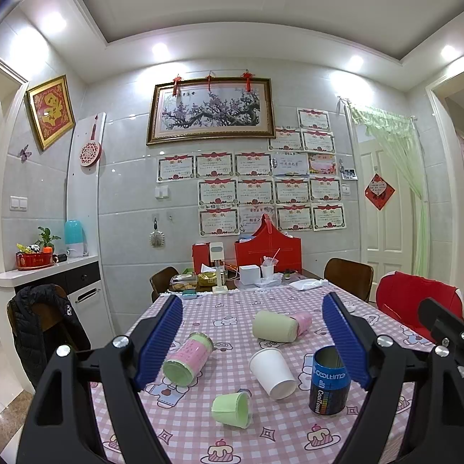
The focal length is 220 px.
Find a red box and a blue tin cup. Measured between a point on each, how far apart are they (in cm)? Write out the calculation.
Red box: pixel (267, 250), depth ≈ 134.5 cm
Blue tin cup: pixel (328, 382), depth ≈ 24.9 cm
Gap in the image plane ≈ 13.5 cm
Depth gap = 134.5 − 24.9 = 109.6 cm
Total distance = √(gap in the image plane² + depth gap²) = √(13.5² + 109.6²) = 110.4 cm
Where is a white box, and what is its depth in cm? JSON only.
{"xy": [249, 275], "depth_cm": 113.8}
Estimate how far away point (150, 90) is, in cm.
139.6
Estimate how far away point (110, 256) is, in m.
1.44
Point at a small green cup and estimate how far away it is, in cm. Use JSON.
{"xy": [232, 410], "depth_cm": 24.2}
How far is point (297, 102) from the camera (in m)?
1.54
